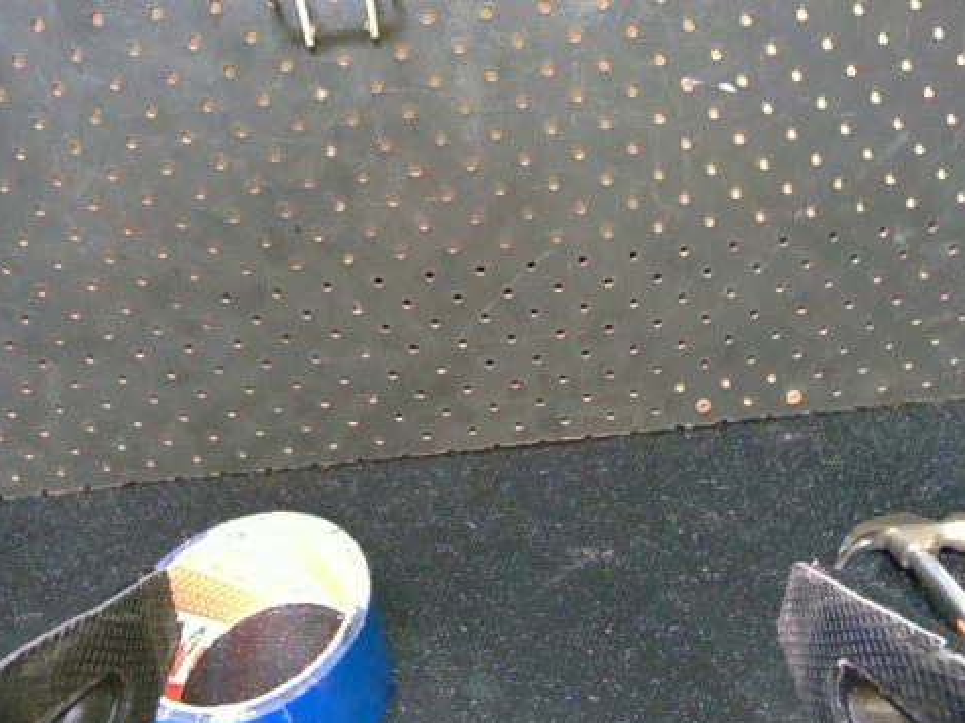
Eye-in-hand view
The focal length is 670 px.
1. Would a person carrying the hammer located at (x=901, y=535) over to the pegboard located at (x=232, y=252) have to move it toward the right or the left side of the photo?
left
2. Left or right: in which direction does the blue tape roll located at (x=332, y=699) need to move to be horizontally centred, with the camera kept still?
right
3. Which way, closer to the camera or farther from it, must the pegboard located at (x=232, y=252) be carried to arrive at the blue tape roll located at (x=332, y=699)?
closer
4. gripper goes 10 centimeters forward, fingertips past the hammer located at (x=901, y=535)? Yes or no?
no
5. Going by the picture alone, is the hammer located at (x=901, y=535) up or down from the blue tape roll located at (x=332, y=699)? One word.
up
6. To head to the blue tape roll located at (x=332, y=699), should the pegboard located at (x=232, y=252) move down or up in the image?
down
